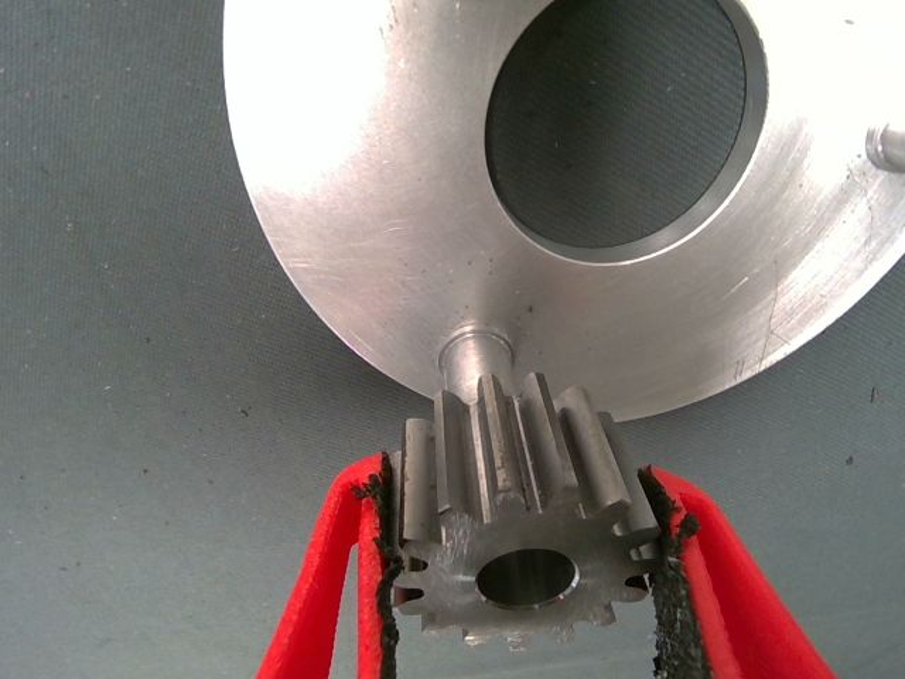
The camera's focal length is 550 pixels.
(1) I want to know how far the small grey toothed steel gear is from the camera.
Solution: Approx. 7.5 cm
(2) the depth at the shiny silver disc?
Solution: Approx. 8.9 cm
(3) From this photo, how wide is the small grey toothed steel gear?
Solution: Approx. 3.6 cm
